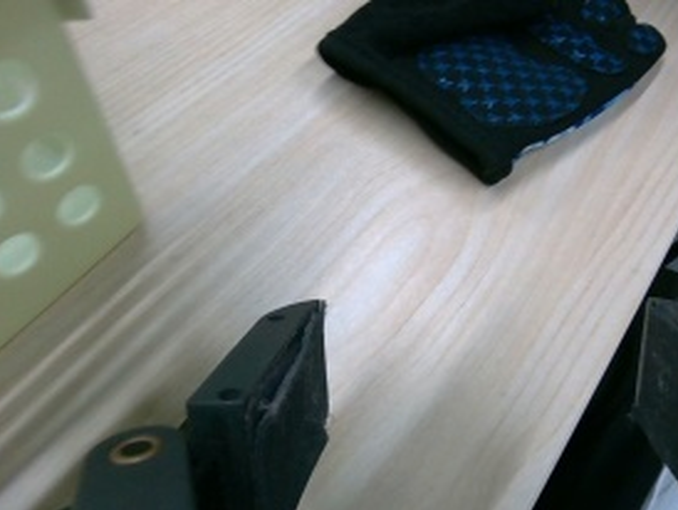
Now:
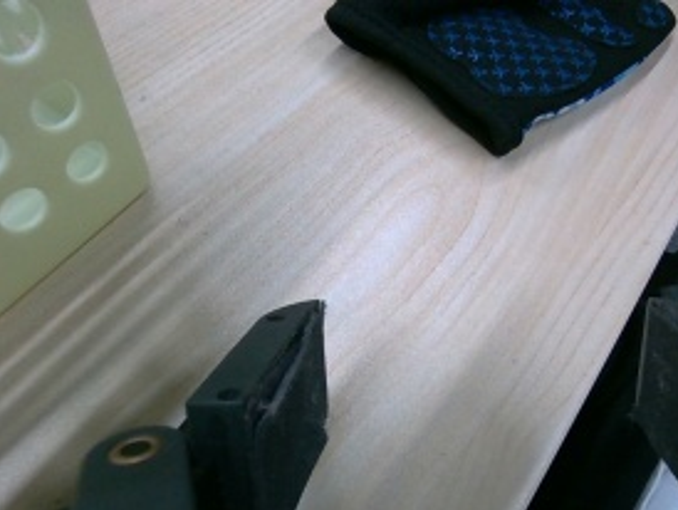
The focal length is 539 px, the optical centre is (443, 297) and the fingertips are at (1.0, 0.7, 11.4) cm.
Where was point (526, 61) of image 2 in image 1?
[516, 90]
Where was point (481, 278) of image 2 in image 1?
[470, 310]
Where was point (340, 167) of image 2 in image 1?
[331, 199]
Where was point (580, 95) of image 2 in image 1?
[570, 123]
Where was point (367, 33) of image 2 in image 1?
[358, 65]
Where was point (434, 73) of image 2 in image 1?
[424, 105]
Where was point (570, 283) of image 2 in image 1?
[559, 313]
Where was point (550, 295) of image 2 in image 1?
[540, 325]
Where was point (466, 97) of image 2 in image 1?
[456, 129]
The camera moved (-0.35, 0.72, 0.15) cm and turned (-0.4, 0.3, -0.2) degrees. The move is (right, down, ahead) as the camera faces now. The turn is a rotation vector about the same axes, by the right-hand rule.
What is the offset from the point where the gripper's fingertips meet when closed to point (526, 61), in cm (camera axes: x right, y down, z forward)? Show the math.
In image 1: (516, 90)
Lens distortion: small
Without the rotation = (516, 90) rotated by (0.4, -0.3, 0.2) degrees = (514, 86)
Shift in y = 86 − 61 = 25 px
Pixels from centre = 86 − 297 = -211 px
Depth = (focal length × move down − pixels from centre × move ahead) / shift = (539 × 0.72 − (-211) × 0.15) / 25 = (388.08 − (-31.65)) / 25 = 419.73 / 25 = 16.8 cm
Right of the camera = (x − centre x) × depth / focal length = (526 − 443) × 16.8 / 539 = 2.6 cm
Down from the camera = (y − centre y) × depth / focal length = (61 − 297) × 16.8 / 539 = -7.4 cm
Offset = (right, down, depth) − fingertips = (2.6, -7.4, 16.8) − (1.0, 0.7, 11.4) = (1.6, -8.1, 5.4) cm
Between the fingers? no
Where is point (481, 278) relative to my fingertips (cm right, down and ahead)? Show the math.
In image 1: (470, 310)
Lens distortion: small
Without the rotation = (470, 310) rotated by (0.4, -0.3, 0.2) degrees = (467, 306)
Shift in y = 306 − 278 = 28 px
Pixels from centre = 306 − 297 = 9 px
Depth = (focal length × move down − pixels from centre × move ahead) / shift = (539 × 0.72 − 9 × 0.15) / 28 = (388.08 − 1.35) / 28 = 386.73 / 28 = 13.8 cm
Right of the camera = (x − centre x) × depth / focal length = (481 − 443) × 13.8 / 539 = 1.0 cm
Down from the camera = (y − centre y) × depth / focal length = (278 − 297) × 13.8 / 539 = -0.5 cm
Offset = (right, down, depth) − fingertips = (1.0, -0.5, 13.8) − (1.0, 0.7, 11.4) = (0.0, -1.2, 2.4) cm
Between the fingers? no
